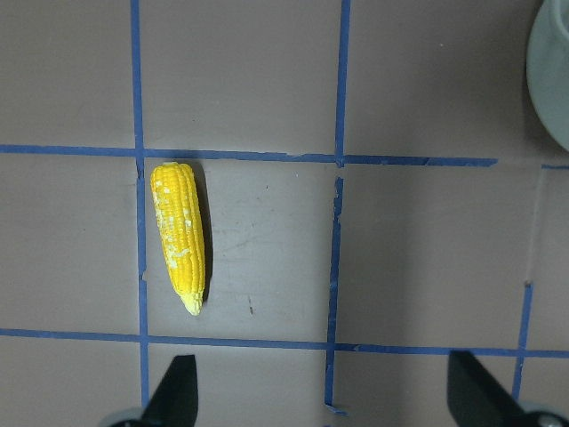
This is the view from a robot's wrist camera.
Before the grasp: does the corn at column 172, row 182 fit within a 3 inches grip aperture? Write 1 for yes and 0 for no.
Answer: 1
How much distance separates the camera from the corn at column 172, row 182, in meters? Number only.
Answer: 0.46
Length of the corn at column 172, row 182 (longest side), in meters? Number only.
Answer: 0.18
